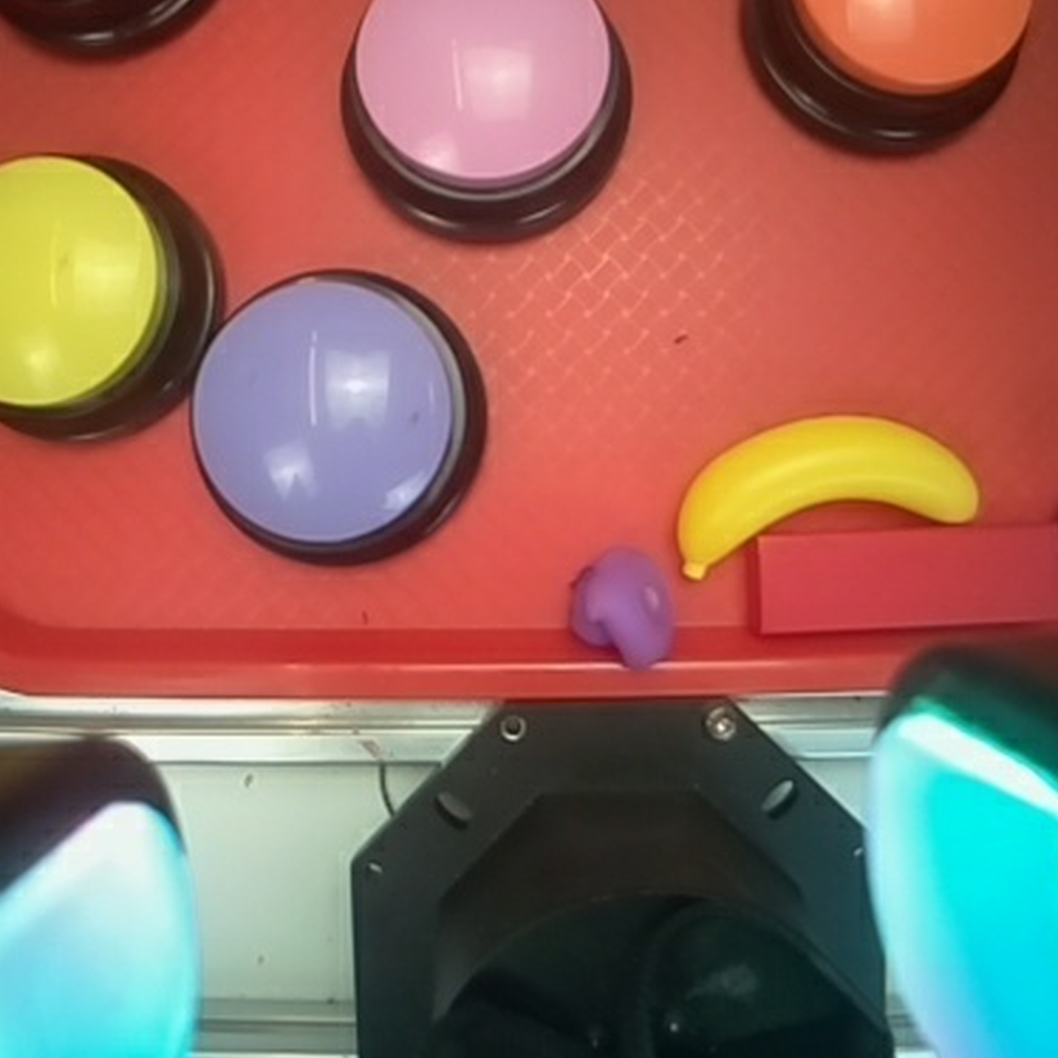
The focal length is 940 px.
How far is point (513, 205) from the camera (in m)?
0.259
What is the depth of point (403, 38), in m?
0.247
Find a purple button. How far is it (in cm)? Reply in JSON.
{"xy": [335, 408], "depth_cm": 23.9}
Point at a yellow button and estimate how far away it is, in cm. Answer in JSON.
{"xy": [38, 281], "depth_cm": 24.1}
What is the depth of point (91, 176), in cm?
24.3
